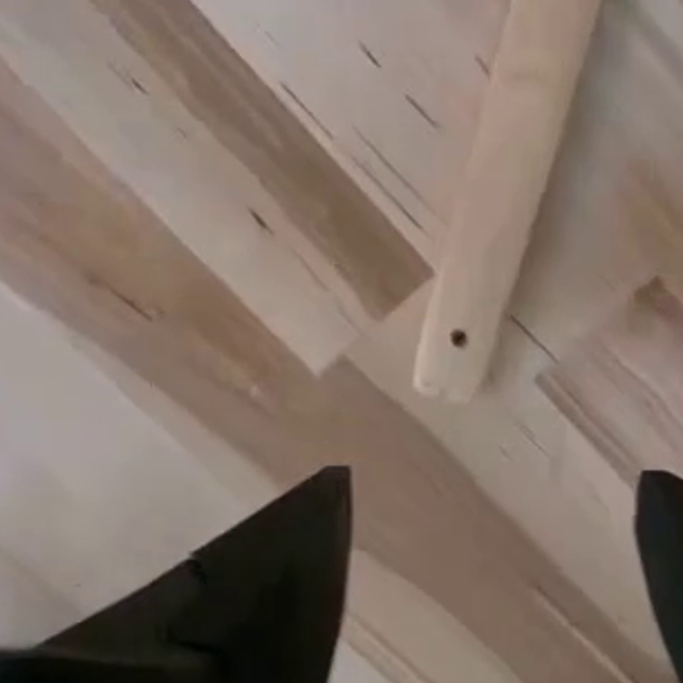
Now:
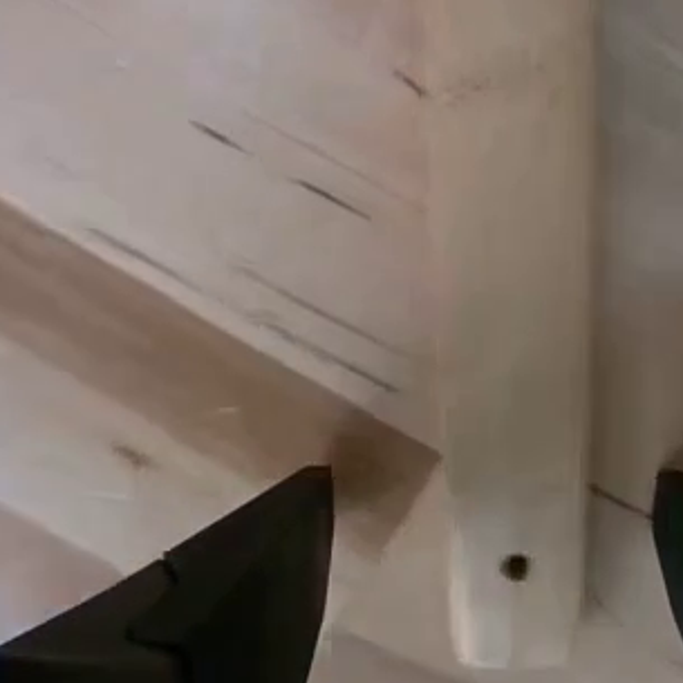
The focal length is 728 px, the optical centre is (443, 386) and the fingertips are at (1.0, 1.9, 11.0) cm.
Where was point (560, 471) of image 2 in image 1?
[496, 292]
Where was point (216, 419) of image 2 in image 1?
[313, 213]
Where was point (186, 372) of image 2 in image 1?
[309, 182]
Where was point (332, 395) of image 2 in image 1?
[388, 221]
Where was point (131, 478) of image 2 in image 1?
[257, 233]
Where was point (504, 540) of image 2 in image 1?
[458, 320]
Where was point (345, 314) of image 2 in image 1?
[409, 179]
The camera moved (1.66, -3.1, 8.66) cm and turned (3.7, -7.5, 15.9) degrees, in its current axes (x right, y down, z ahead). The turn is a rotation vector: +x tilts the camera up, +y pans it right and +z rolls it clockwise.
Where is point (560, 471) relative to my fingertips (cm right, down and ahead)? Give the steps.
In image 1: (496, 292)
Lens distortion: small
Without the rotation = (496, 292) rotated by (-3.7, 7.5, -15.9) degrees = (570, 314)
Parallax in y = 314 − 471 = -157 px
Pixels from centre = 314 − 386 = -72 px
Depth = (focal length × move down − pixels from centre × move ahead) / parallax = (728 × (-3.1) − (-72) × 8.66) / (-157) = (-2256.8 − (-623.52)) / (-157) = -1633.28 / (-157) = 10.4 cm
Right of the camera = (x − centre x) × depth / focal length = (560 − 443) × 10.4 / 728 = 1.7 cm
Down from the camera = (y − centre y) × depth / focal length = (471 − 386) × 10.4 / 728 = 1.2 cm
Offset = (right, down, depth) − fingertips = (1.7, 1.2, 10.4) − (1.0, 1.9, 11.0) = (0.7, -0.7, -0.6) cm
Between the fingers? yes
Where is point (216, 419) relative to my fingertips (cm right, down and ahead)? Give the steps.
In image 1: (313, 213)
Lens distortion: small
Without the rotation = (313, 213) rotated by (-3.7, 7.5, -15.9) degrees = (375, 292)
Parallax in x = 375 − 216 = 159 px
Pixels from centre = 375 − 443 = -68 px
Depth = (focal length × move right − pixels from centre × move ahead) / parallax = (728 × 1.66 − (-68) × 8.66) / 159 = (1208.48 − (-588.88)) / 159 = 1797.36 / 159 = 11.3 cm
Right of the camera = (x − centre x) × depth / focal length = (216 − 443) × 11.3 / 728 = -3.5 cm
Down from the camera = (y − centre y) × depth / focal length = (419 − 386) × 11.3 / 728 = 0.5 cm
Offset = (right, down, depth) − fingertips = (-3.5, 0.5, 11.3) − (1.0, 1.9, 11.0) = (-4.5, -1.4, 0.3) cm
Between the fingers? maybe
